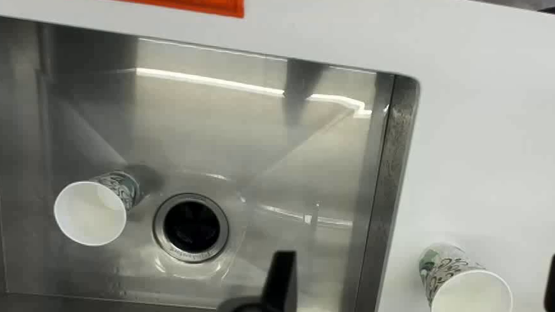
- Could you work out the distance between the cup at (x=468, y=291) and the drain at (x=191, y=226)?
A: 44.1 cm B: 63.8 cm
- A
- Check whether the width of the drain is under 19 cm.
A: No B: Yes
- B
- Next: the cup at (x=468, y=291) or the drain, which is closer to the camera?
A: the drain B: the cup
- B
